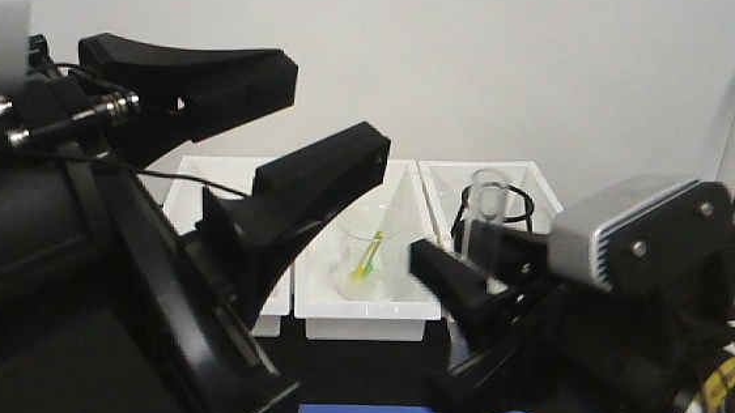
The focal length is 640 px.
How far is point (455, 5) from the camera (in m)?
0.835
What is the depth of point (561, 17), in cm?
84.6
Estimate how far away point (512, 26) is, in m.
0.848
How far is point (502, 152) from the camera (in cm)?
92.0
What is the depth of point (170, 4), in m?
0.838
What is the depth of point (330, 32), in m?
0.854
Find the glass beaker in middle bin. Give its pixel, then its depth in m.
(368, 279), 0.801 m
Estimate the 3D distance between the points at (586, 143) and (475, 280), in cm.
66.3
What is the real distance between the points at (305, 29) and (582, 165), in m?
0.450
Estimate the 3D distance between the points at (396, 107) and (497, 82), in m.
0.140
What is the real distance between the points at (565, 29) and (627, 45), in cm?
8.6
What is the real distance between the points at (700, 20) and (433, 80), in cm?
35.1
